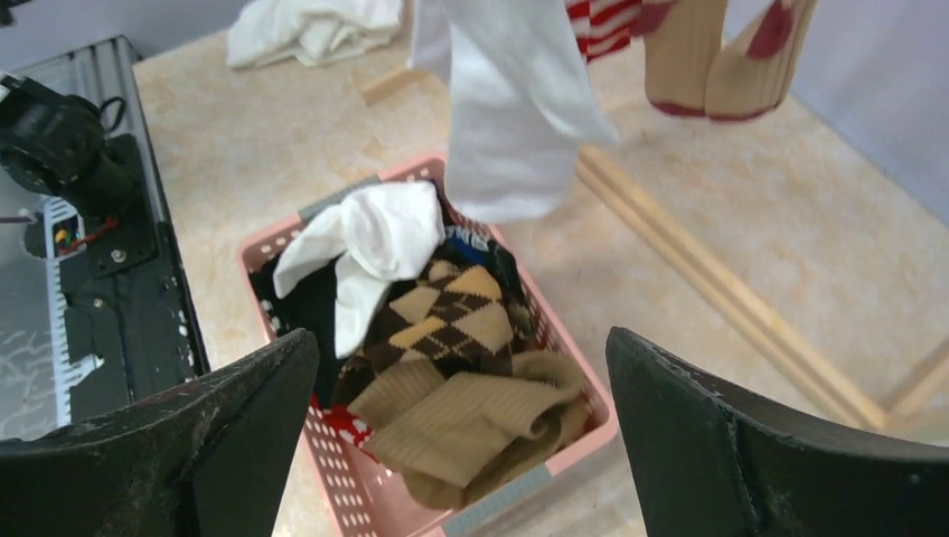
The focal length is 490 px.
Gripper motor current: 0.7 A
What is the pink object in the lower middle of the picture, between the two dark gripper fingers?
A plastic basket
Question for the scene: gripper goes 50 cm ahead in its facing direction — is the white sock near (x=374, y=239) still beyond it? (yes/no)
No.
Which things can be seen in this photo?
A pink basket of socks, more socks and white cloth items around it, wooden strips, black gripper fingers and some dark robotic equipment on a pale surface.
How far left or right should I steer the arm to line up with the white sock near (x=374, y=239)? Give it in centimeters. A rough figure will do. Digits only. Count right as positive.
-8
How far forward along the gripper's pointing direction does the argyle sock near (x=448, y=314) sit relative to the gripper's fingertips? Give it in centimeters. A rough figure will do. Digits only.
13
Should the jaws be shifted right to match up with the argyle sock near (x=448, y=314)? (yes/no)
No.
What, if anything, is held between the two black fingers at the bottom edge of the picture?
Nothing
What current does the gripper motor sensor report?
0.7 A
